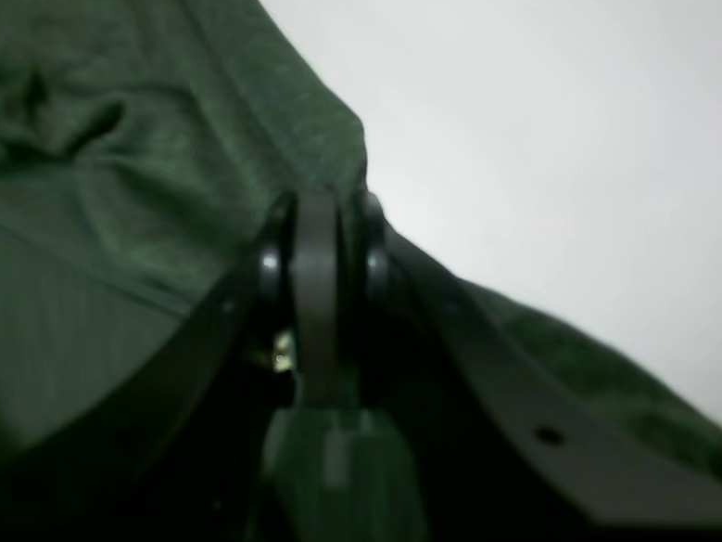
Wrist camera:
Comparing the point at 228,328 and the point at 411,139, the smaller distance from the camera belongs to the point at 228,328.
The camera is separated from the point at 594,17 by 17.3 centimetres.
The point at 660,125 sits 16.7 centimetres from the camera.
